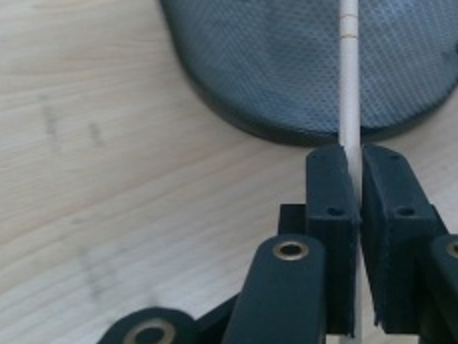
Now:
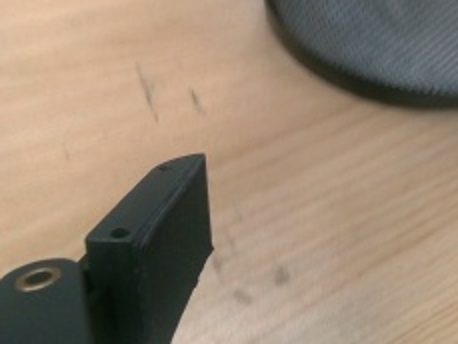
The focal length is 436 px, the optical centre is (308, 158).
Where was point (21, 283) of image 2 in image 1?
on the gripper
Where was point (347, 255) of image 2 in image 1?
[216, 286]
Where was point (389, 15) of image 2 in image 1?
[264, 67]
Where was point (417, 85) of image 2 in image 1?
[299, 125]
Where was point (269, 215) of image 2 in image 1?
[150, 247]
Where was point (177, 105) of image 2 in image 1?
[77, 137]
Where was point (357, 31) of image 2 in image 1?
[240, 77]
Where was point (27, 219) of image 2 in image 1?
out of view
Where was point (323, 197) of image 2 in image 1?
[202, 230]
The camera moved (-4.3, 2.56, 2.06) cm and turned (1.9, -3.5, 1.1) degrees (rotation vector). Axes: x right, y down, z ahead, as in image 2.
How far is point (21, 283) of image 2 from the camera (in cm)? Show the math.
In image 1: it moves with the camera, so can't triangulate
Estimated depth ≈ 6.4 cm
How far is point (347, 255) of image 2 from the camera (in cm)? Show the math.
In image 1: (216, 286)
Lens distortion: small
With the camera's turn undone = (216, 286) rotated by (-1.9, 3.5, -1.1) degrees = (245, 302)
Shift in x = 245 - 347 = -102 px
Pixels from centre = 245 - 308 = -63 px
Depth = (focal length × move right - pixels from centre × move ahead) / shift = (436 × (-4.3) - (-63) × 2.06) / (-102) = (-1874.8 - (-129.78)) / (-102) = -1745.02 / (-102) = 17.1 cm
